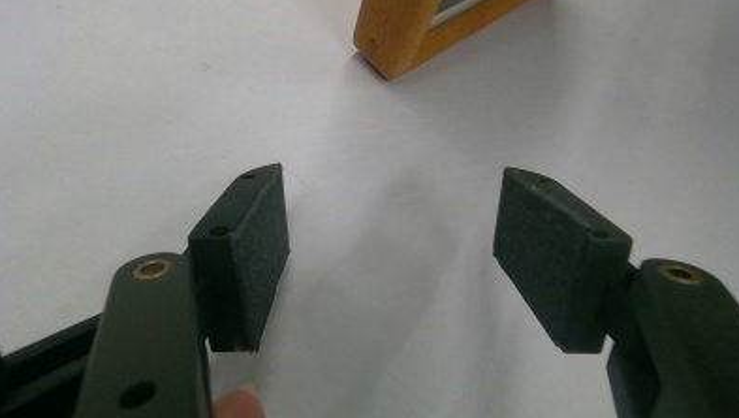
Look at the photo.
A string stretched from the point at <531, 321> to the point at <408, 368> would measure 1.6 inches.
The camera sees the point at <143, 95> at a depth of 4.8 inches.
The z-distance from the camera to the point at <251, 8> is 5.8 inches.
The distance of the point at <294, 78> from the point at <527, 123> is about 3.4 inches.
